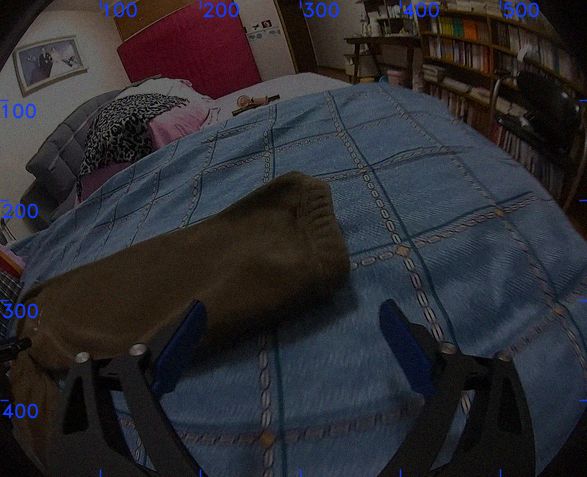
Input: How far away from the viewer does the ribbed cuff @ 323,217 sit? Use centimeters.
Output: 19 centimetres
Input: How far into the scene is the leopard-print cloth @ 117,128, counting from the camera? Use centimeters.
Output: 71 centimetres
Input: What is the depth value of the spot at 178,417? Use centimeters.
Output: 13 centimetres
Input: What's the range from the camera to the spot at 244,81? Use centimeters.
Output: 253 centimetres
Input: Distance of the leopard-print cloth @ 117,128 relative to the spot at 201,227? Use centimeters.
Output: 94 centimetres
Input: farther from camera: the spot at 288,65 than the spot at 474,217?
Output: yes
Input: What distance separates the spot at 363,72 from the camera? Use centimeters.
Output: 236 centimetres
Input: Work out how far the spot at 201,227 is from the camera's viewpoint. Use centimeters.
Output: 27 centimetres
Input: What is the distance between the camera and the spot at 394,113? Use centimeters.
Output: 34 centimetres
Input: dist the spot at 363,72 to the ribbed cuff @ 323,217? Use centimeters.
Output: 330 centimetres
